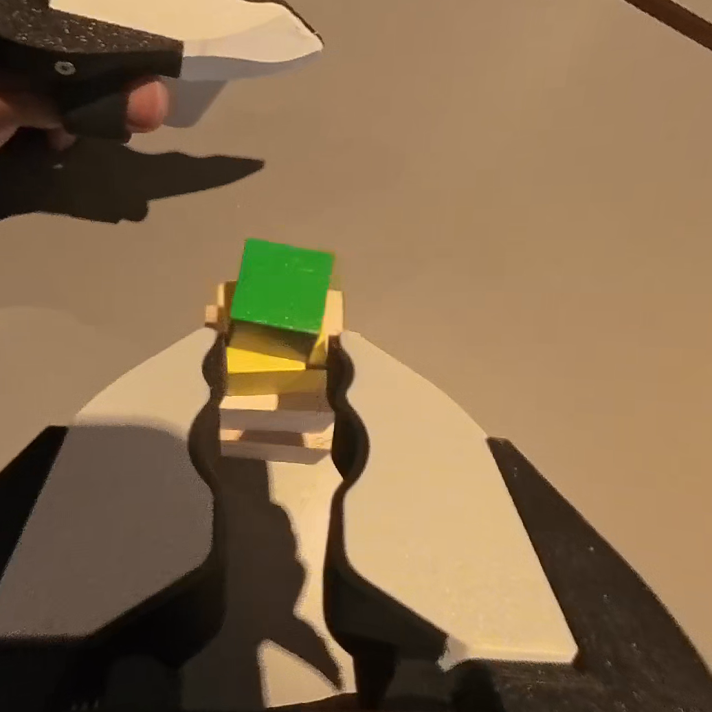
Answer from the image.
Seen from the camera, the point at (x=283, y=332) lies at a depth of 0.12 m.
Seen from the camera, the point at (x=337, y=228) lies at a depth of 0.28 m.
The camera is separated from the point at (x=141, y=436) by 0.09 m.
